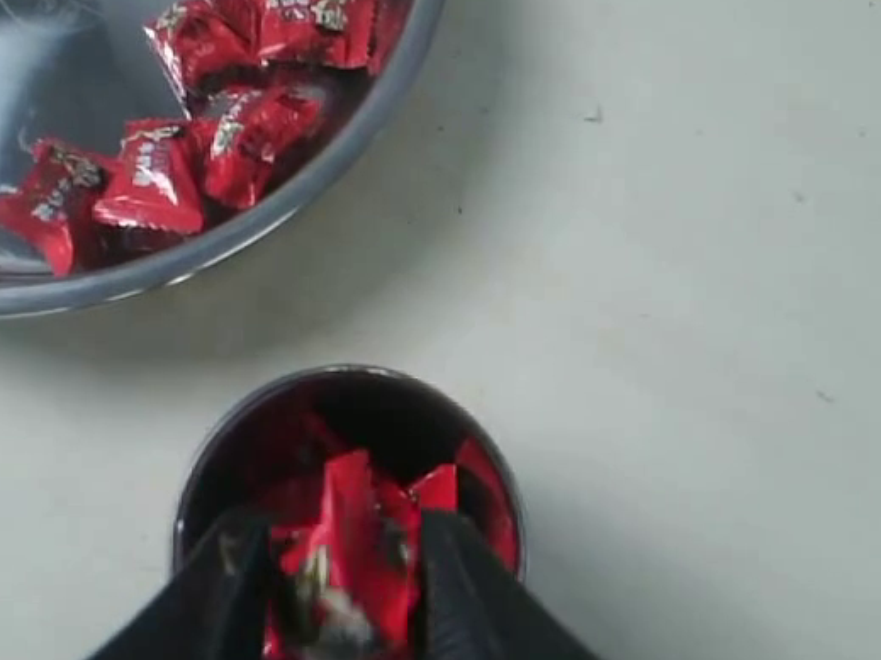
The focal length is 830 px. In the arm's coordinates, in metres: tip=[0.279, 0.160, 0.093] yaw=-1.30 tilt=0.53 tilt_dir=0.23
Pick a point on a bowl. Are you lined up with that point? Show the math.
Bowl: at (384, 411)
Going straight down, the gripper lands at: (332, 531)
Error right in the picture ≈ 0.009 m
Error up in the picture ≈ 0.026 m
Picture right, in the arm's axes = (cos(yaw), sin(yaw)) = (cos(-1.30), sin(-1.30)) = (0.267, -0.964)
Picture up, in the arm's axes = (-sin(yaw), cos(yaw)) = (0.964, 0.267)
Move = error right · picture right + error up · picture up = 0.009 · (0.267, -0.964) + 0.026 · (0.964, 0.267) = (0.027, -0.002) m
Target = tip + move = (0.279, 0.160) + (0.027, -0.002) = (0.306, 0.158) m
Length of the move = √(0.027² + (-0.002)²) = 0.027 m
Lined up (within 0.02 m)? 0.027 ≥ 0.02, so no
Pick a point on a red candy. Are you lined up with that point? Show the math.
Red candy: at (50, 211)
Going straight down, the gripper lands at: (332, 531)
Error right in the picture ≈ -0.071 m
Error up in the picture ≈ 0.079 m
Picture right, in the arm's axes = (cos(yaw), sin(yaw)) = (cos(-1.30), sin(-1.30)) = (0.267, -0.964)
Picture up, in the arm's axes = (-sin(yaw), cos(yaw)) = (0.964, 0.267)
Move = error right · picture right + error up · picture up = -0.071 · (0.267, -0.964) + 0.079 · (0.964, 0.267) = (0.057, 0.090) m
Target = tip + move = (0.279, 0.160) + (0.057, 0.090) = (0.336, 0.250) m
Length of the move = √(0.057² + 0.090²) = 0.107 m
Lined up (within 0.02 m)? 0.107 ≥ 0.02, so no
